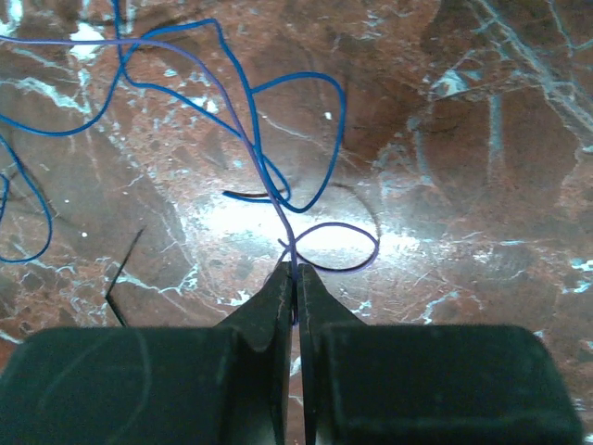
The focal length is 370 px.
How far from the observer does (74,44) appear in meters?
0.178

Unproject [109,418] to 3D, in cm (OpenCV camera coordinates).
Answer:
(-1.6, 1.6, 3.0)

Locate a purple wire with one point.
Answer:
(238,122)

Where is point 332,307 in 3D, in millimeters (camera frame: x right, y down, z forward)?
(9, 21, 95)

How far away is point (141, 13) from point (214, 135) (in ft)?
0.202

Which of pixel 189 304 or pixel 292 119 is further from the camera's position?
pixel 189 304

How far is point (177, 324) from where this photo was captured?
26.1 cm

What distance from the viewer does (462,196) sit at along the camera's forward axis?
16.4 cm

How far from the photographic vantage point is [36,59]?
0.617ft

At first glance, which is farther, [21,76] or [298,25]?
[21,76]

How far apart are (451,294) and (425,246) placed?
3.2 cm

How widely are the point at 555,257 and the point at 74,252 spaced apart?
0.289m

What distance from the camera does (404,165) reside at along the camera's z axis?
16.4 centimetres

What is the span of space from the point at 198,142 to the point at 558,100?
158 millimetres

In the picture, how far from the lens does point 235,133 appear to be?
0.178 meters

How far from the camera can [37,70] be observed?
191mm

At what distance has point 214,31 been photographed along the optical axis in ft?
0.519

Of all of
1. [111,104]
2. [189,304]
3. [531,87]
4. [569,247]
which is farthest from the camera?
[189,304]
